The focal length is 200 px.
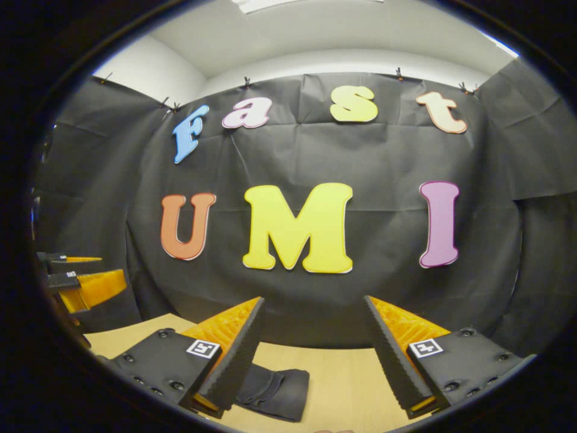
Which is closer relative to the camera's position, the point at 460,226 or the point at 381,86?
the point at 460,226

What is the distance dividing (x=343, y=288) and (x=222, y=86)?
144.4 centimetres

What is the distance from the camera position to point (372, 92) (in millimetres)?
622

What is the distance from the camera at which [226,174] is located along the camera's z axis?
0.706 meters

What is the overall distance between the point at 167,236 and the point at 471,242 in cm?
118.2

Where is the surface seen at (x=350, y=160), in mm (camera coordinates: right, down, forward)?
(201, -213, 595)

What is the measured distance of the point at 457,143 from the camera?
0.459 metres

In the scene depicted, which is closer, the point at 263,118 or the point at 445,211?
the point at 445,211

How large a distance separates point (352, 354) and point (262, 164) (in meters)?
0.833

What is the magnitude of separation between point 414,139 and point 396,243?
444 mm

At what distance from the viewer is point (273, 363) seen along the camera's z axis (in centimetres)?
44.6

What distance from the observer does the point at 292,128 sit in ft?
2.288

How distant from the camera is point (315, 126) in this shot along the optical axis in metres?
0.673

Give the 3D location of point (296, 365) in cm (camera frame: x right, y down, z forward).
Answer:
(0.3, 52.8, 42.9)

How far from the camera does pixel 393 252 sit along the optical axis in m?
0.486

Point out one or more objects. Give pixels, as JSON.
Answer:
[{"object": "folded jeans", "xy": [273, 390]}, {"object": "wooden tabletop", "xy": [343, 376]}]

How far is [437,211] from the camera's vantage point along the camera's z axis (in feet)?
1.513
